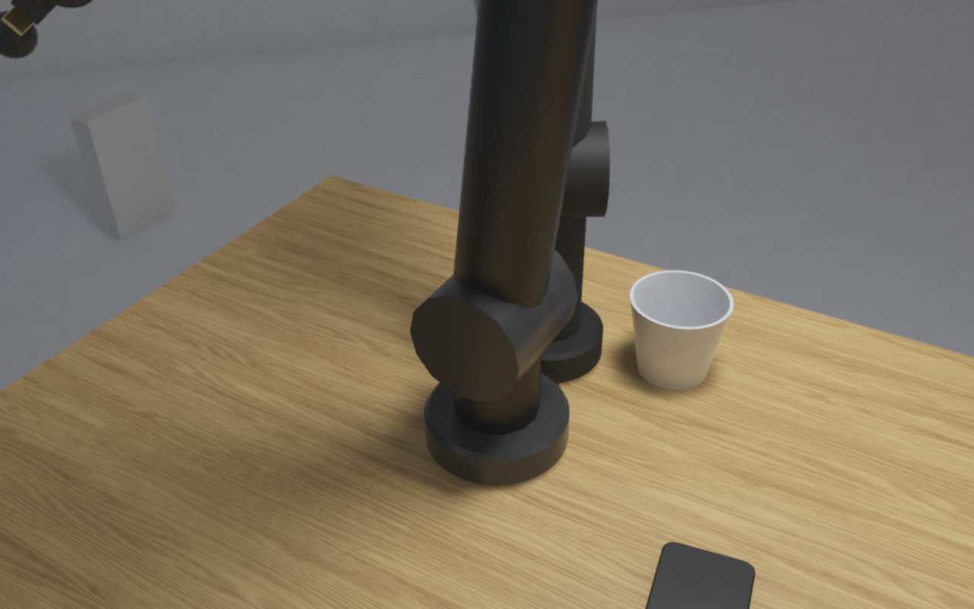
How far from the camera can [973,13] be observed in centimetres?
394.0

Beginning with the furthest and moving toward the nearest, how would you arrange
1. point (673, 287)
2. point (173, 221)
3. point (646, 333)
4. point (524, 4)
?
point (173, 221), point (673, 287), point (646, 333), point (524, 4)

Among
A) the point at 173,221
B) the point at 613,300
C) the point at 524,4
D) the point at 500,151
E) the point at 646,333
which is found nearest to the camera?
the point at 524,4

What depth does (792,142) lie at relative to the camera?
115.31 inches

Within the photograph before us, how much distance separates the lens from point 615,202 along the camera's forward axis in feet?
8.606

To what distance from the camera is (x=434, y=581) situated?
674 millimetres

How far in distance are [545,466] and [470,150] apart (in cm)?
28.0

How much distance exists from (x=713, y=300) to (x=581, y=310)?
125 mm

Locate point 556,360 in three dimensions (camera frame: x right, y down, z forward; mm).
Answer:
(63, 51, 834)

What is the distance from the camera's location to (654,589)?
656 mm

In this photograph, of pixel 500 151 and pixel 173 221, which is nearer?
pixel 500 151

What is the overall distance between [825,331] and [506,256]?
0.427 metres

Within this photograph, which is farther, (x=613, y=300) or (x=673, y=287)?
(x=613, y=300)

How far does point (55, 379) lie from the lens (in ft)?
2.850

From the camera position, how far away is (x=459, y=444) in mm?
740

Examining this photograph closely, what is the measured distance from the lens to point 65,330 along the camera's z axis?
7.079 feet

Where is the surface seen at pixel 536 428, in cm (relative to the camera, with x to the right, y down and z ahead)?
(4.0, 10.2, 75.5)

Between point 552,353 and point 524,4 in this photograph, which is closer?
point 524,4

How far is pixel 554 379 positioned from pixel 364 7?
10.213 feet

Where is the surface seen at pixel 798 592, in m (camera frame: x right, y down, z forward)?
(0.225, 0.208, 0.662)

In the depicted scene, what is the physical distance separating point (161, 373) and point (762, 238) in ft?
6.267

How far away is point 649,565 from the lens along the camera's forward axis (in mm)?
684

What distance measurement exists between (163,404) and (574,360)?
0.378 metres
